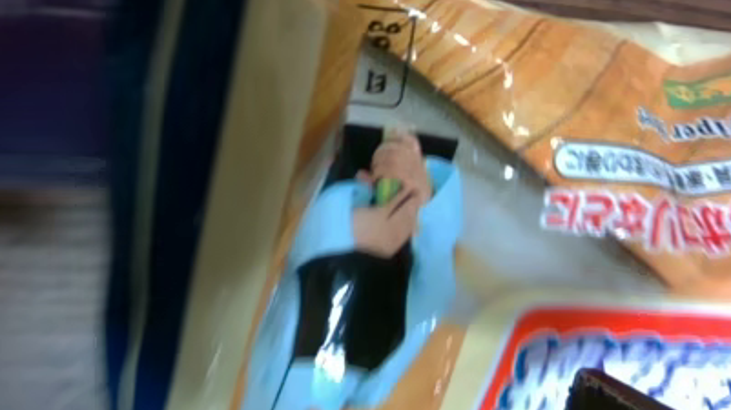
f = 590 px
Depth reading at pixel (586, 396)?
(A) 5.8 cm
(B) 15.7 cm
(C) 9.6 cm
C
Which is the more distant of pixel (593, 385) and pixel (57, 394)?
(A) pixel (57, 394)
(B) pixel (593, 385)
A
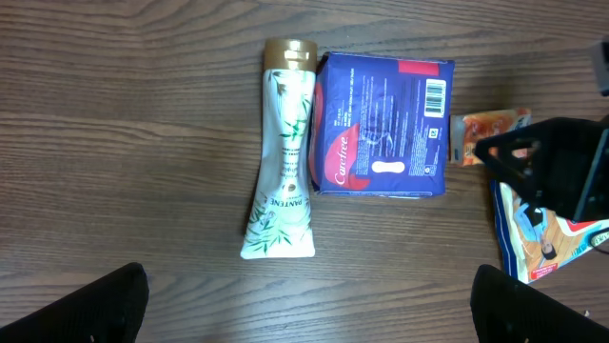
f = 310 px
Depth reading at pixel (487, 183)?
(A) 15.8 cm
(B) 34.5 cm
B
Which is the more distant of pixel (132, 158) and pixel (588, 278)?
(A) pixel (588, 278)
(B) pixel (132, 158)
A
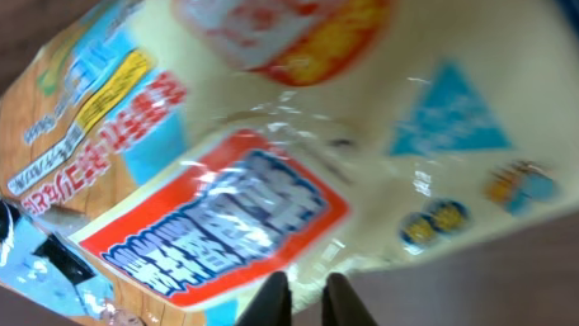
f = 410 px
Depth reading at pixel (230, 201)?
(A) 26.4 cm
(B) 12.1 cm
B
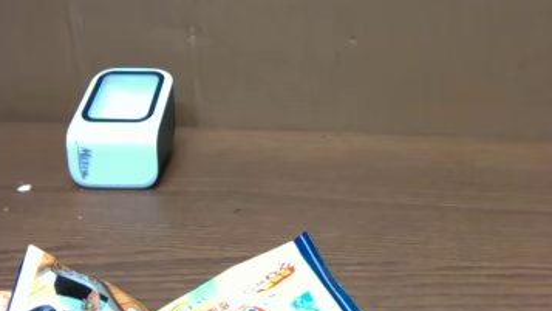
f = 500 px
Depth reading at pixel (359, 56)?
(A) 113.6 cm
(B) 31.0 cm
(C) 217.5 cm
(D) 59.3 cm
D
